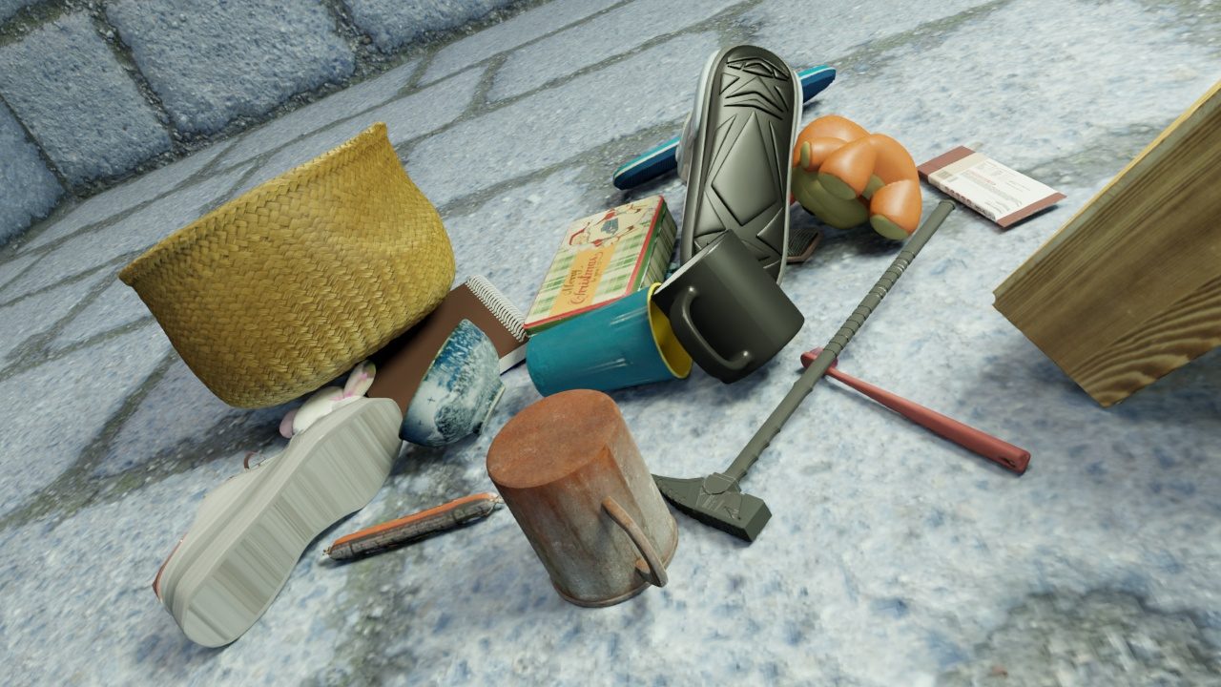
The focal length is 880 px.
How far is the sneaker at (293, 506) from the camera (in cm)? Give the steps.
Edge pixels: (386, 397), (175, 621)
Real size across the view ~ 24.6 cm
Size in the image = sqrt((386 - 175)**2 + (621 - 397)**2) = 308 px
Distance = focal length * real size / size in the image = 880 * 24.6 / 308 = 70.3 cm
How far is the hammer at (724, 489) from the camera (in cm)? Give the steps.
Edge pixels: (658, 489), (953, 207)
Real size across the view ~ 28.9 cm
Size in the image = sqrt((953 - 658)**2 + (489 - 207)**2) = 408 px
Distance = focal length * real size / size in the image = 880 * 28.9 / 408 = 62.3 cm
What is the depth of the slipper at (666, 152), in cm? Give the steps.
Edge pixels: (614, 184), (835, 70)
Real size across the view ~ 29.3 cm
Size in the image = sqrt((835 - 614)**2 + (184 - 70)**2) = 249 px
Distance = focal length * real size / size in the image = 880 * 29.3 / 249 = 103.6 cm
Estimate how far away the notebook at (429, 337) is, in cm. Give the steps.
Edge pixels: (367, 396), (497, 288)
Real size across the view ~ 17.3 cm
Size in the image = sqrt((497 - 367)**2 + (396 - 288)**2) = 169 px
Distance = focal length * real size / size in the image = 880 * 17.3 / 169 = 90.1 cm
